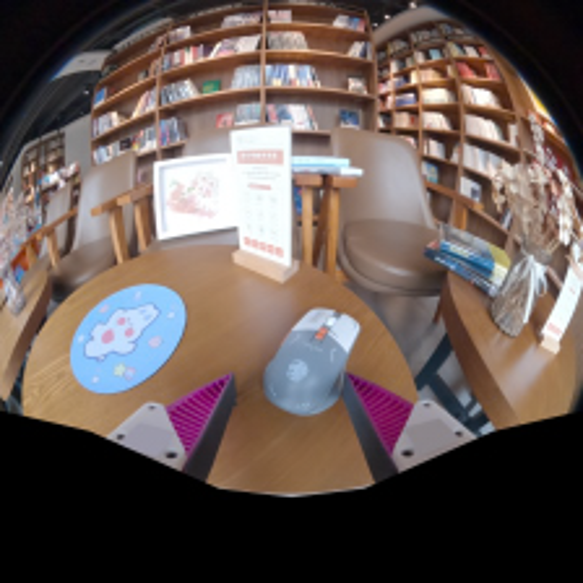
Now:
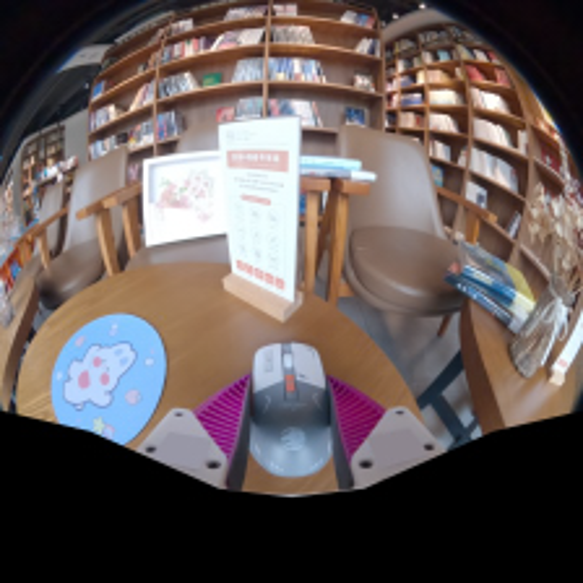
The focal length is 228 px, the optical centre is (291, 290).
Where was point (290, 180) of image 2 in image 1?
[284, 171]
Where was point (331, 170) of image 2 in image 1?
[323, 167]
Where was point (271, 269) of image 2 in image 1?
[272, 240]
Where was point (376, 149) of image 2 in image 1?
[366, 149]
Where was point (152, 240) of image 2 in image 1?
[162, 235]
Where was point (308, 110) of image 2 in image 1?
[304, 114]
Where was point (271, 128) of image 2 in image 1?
[270, 134]
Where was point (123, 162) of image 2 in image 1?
[132, 165]
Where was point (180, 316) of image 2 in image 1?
[198, 282]
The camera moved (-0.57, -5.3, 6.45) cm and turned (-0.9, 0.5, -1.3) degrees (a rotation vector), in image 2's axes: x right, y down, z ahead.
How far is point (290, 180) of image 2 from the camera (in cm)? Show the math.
Same point in image 1: (284, 171)
Lens distortion: too large to triangulate
Depth by eye ≈ 18.3 cm
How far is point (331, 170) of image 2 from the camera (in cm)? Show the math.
Same point in image 1: (323, 167)
Lens distortion: too large to triangulate
Depth by eye ≈ 49.3 cm
